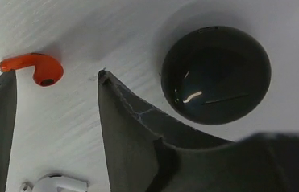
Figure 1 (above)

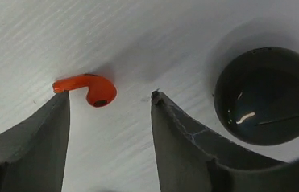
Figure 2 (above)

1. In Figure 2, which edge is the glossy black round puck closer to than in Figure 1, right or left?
Right.
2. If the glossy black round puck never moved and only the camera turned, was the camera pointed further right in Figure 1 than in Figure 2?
Yes.
